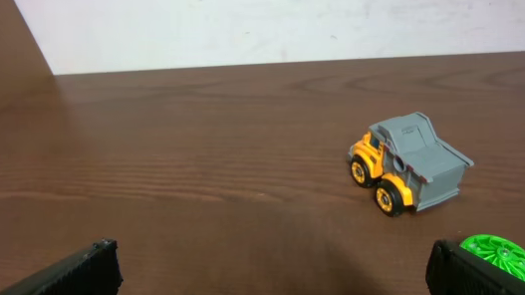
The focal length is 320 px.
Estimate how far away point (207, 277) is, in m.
0.267
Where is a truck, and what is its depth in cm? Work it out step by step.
Location: (406, 163)
Endpoints: (368, 128), (442, 201)
Apparent span = √((442 − 368)² + (201 − 128)²) = 104 px
Physical span ≈ 8.9 cm
Depth = focal length × physical span / apparent span = 320 × 8.9 / 104 = 27.4 cm
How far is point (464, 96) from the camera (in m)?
0.452
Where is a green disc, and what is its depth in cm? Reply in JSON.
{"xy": [497, 250], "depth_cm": 23.3}
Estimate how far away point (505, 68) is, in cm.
50.8
